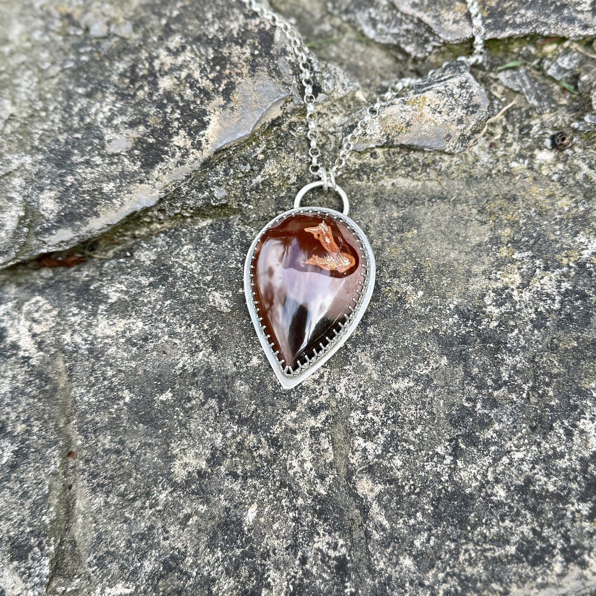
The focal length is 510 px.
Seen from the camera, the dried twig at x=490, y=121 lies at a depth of 5 in.
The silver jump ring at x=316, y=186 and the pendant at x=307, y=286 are 1 in apart.
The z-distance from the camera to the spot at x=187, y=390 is 4 in.
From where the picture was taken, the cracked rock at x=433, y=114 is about 5 in away.
